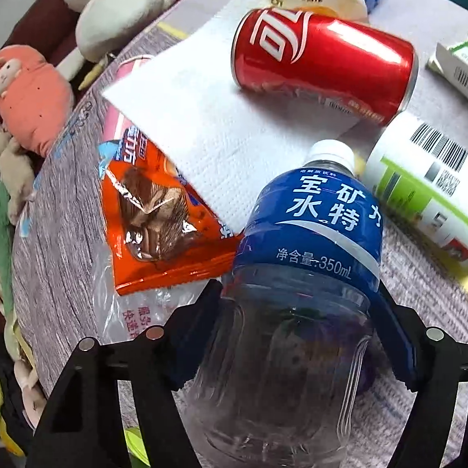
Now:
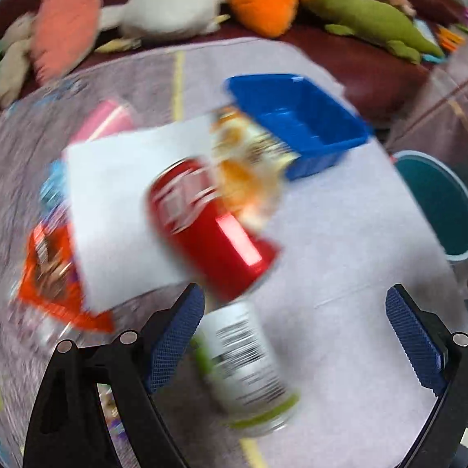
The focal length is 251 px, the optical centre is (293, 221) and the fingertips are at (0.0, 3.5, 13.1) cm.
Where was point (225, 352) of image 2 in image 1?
[433, 160]
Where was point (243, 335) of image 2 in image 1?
[435, 136]
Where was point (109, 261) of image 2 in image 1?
[224, 157]
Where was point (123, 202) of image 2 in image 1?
[205, 94]
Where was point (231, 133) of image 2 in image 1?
out of view
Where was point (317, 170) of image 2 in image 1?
[370, 8]
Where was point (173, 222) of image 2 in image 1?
[288, 48]
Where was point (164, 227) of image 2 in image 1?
[279, 66]
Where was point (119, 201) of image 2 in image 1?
[201, 98]
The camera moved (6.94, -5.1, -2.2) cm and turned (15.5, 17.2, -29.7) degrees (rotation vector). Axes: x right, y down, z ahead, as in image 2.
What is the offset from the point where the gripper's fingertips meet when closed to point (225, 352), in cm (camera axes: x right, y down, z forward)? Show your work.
Match in image 1: (433, 160)
Lens distortion: too large to triangulate
Depth by eye ≈ 13.0 cm
Right of the camera ≈ -4.0 cm
Down from the camera ≈ 7.7 cm
Offset = (right, down, depth) - fingertips = (-4.0, 7.7, 13.0) - (0.0, 3.5, 13.1) = (-4.0, 4.2, -0.1) cm
Would the fingertips close on that exact spot? no
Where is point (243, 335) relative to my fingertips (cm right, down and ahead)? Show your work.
Match in image 1: (435, 136)
Lens distortion: too large to triangulate
Depth by eye ≈ 14.0 cm
Right of the camera ≈ -3.1 cm
Down from the camera ≈ 7.0 cm
Offset = (right, down, depth) - fingertips = (-3.1, 7.0, 14.0) - (0.0, 3.5, 13.1) = (-3.1, 3.5, 0.9) cm
Would the fingertips close on that exact spot? no
